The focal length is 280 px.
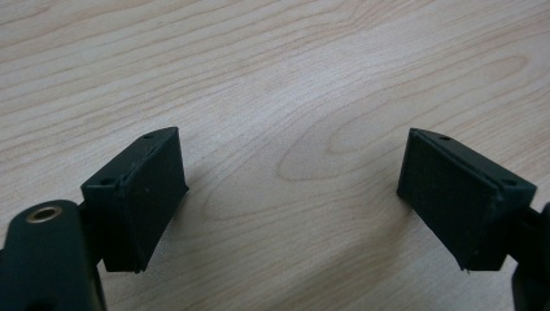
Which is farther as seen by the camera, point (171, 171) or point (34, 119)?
point (34, 119)

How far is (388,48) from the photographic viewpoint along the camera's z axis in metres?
0.127

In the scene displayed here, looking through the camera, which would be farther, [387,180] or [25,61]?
[25,61]

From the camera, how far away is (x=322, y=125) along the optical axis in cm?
11.0

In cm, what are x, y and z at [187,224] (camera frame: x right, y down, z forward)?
(-2.9, 2.4, 9.4)

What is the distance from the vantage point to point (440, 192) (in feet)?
0.234

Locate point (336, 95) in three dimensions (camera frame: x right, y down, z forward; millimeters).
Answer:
(26, -25, 116)

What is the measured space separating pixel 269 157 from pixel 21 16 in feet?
0.455

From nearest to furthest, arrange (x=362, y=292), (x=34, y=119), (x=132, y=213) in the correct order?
(x=132, y=213) < (x=362, y=292) < (x=34, y=119)

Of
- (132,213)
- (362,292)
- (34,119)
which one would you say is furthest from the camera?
(34,119)

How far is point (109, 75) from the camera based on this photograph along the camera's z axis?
0.120 m

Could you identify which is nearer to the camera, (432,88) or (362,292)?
(362,292)

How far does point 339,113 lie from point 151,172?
0.074 meters

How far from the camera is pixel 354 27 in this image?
0.132 metres

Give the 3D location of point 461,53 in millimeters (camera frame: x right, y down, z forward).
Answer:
(85, -46, 127)

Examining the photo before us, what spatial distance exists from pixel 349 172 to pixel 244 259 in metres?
0.047

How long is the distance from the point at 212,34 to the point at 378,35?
7.7 cm

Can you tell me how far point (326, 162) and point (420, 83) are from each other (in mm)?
57

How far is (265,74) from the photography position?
12.1 cm

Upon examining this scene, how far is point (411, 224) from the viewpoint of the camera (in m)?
0.094

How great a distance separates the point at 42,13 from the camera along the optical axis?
0.134 meters

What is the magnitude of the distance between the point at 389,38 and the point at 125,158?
123 mm

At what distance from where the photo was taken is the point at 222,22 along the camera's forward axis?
13.3 centimetres
